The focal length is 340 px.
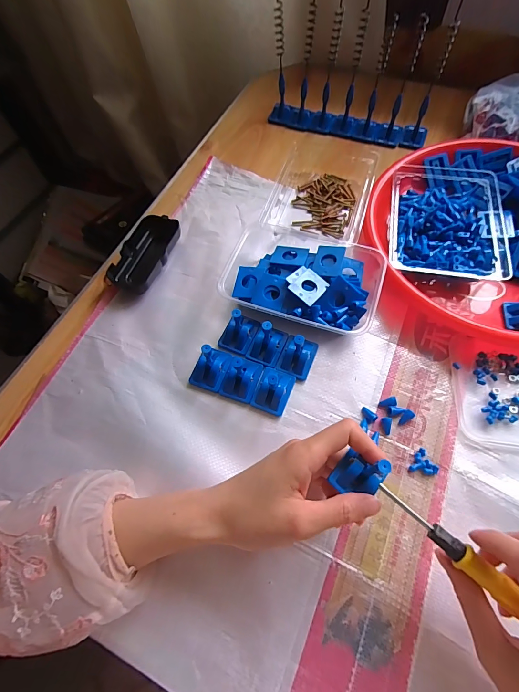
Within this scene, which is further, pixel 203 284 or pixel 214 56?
pixel 214 56

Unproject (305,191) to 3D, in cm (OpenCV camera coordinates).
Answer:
(6.4, -21.6, 47.4)

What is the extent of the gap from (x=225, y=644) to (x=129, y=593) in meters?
0.085

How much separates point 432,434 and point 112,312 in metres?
0.369

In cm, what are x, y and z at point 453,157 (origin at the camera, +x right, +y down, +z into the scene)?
(26.2, -25.3, 45.5)

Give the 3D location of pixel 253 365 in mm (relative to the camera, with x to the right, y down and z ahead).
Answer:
(-6, 20, 355)

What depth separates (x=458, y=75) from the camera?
583mm

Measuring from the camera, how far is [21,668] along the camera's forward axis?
0.681 metres

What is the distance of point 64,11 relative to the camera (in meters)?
0.601

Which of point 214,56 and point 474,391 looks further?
point 214,56

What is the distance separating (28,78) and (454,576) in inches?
50.28

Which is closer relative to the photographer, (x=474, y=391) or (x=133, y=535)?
(x=133, y=535)

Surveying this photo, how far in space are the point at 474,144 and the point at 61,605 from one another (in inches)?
25.58

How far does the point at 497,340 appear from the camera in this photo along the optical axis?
13.80 inches

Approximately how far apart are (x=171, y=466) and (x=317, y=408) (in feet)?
0.492

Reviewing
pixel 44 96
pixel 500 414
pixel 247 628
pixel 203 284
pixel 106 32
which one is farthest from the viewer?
pixel 44 96

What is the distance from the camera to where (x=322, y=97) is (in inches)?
20.25

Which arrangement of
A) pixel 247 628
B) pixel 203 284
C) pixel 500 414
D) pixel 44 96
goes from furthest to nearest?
pixel 44 96, pixel 203 284, pixel 500 414, pixel 247 628

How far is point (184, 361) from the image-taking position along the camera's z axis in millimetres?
370

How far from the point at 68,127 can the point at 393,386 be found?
3.696 ft

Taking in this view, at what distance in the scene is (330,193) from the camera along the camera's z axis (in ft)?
1.531

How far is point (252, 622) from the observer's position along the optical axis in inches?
10.33

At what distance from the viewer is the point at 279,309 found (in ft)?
1.176
